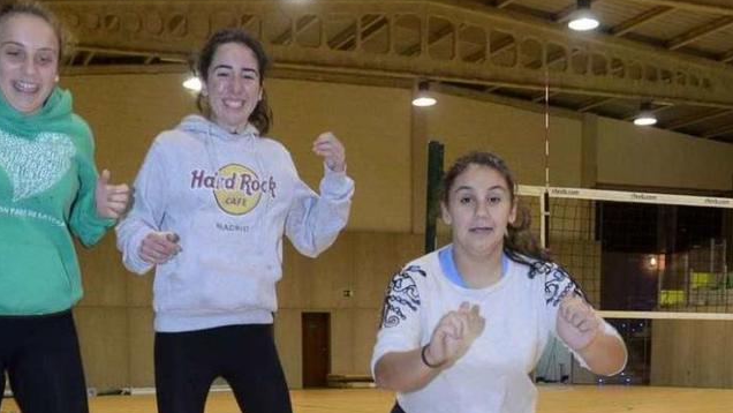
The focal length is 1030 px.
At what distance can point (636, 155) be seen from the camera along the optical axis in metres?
30.4

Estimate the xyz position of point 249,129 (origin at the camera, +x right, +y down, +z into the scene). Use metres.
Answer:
(-0.46, -0.30, 4.05)

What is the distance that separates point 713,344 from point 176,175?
25.3 meters

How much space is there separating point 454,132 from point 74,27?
11.7 meters

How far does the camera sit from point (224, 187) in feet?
12.6

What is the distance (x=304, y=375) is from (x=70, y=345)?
24.0 metres

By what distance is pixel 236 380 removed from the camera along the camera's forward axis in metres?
3.77

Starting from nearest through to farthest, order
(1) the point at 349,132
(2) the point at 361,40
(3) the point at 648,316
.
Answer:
(3) the point at 648,316, (2) the point at 361,40, (1) the point at 349,132

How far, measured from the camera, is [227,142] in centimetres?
395

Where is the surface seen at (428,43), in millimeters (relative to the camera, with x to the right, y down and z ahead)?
(1388, -3674, 23209)

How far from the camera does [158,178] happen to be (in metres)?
3.82

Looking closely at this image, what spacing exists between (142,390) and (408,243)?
308 inches

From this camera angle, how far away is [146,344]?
25.5 metres

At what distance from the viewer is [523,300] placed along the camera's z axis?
11.9ft

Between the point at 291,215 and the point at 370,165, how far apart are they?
74.5 ft

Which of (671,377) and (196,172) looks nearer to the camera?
(196,172)

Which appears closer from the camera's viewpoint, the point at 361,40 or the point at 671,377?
the point at 361,40

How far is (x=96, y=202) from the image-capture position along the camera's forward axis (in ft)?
11.5

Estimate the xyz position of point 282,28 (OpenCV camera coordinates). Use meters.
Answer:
(-1.89, -4.03, 23.20)

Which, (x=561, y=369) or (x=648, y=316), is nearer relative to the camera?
(x=648, y=316)

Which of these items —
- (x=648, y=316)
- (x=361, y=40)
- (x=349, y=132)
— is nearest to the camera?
(x=648, y=316)

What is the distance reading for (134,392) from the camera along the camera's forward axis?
24.9 meters

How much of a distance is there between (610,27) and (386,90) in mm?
6182
